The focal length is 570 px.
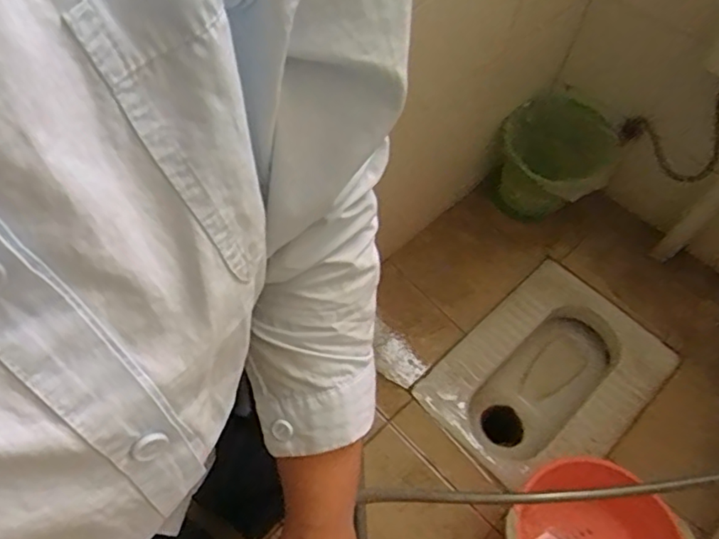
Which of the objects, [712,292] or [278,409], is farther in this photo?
[712,292]

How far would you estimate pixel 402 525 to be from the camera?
1096mm

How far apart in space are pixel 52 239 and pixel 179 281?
46 mm

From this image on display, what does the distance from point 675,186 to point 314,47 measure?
4.413 feet

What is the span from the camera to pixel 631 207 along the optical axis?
57.05 inches

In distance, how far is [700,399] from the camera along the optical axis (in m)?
1.314

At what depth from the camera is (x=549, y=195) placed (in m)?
1.288

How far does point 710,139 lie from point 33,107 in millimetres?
1311

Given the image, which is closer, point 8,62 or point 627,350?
point 8,62

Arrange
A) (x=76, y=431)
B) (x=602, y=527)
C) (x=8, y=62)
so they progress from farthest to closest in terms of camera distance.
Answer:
(x=602, y=527) → (x=76, y=431) → (x=8, y=62)

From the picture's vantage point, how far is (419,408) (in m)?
1.222

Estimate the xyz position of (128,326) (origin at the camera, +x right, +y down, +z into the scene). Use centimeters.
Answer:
(-7.2, 1.8, 17.3)

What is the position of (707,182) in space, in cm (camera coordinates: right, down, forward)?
(73.6, -18.5, 127.5)

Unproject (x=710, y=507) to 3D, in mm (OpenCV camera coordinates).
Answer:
(614, 418, 1054)

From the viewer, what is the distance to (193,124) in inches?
6.37

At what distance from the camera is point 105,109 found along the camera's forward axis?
0.485 feet

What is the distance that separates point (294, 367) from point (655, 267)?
1383 mm

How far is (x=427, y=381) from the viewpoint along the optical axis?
1.262 metres

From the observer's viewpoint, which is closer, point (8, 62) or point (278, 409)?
point (8, 62)

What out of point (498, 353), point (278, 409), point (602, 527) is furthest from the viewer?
point (498, 353)

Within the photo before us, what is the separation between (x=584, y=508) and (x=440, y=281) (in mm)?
550

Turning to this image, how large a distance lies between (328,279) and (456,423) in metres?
1.021

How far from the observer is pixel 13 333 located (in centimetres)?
14.7
